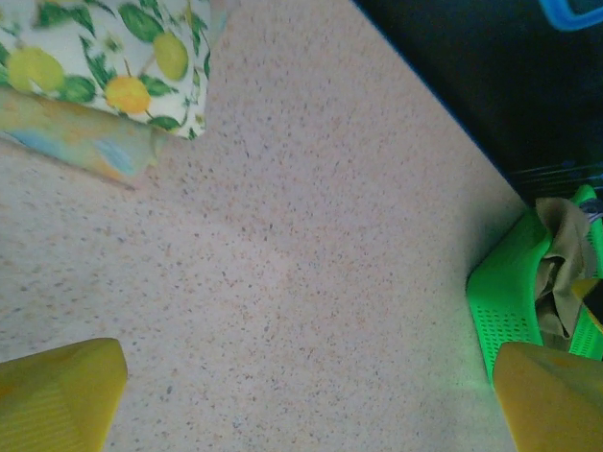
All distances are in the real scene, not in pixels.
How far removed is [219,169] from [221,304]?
10.2cm

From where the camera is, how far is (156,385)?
24.5 cm

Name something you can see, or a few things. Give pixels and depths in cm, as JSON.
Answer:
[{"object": "green plastic basket", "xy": [499, 301], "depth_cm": 46.7}]

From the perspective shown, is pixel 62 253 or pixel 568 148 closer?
pixel 62 253

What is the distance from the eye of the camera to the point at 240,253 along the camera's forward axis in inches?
11.49

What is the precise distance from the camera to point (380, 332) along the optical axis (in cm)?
39.7

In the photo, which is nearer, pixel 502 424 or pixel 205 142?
pixel 205 142

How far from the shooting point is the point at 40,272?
0.208 meters

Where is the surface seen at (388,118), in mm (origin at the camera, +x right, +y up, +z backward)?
(99, 123, -426)

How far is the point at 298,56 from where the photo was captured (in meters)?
0.342

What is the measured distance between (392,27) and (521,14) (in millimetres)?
136

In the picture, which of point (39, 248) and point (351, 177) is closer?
point (39, 248)

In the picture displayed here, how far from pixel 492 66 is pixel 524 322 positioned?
1.035ft

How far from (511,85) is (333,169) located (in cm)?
29.4

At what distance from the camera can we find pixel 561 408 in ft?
0.231

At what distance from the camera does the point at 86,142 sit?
0.206 meters

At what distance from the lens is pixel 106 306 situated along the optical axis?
228 mm

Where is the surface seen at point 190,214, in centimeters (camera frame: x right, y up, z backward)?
(-7.9, 0.8, -26.7)
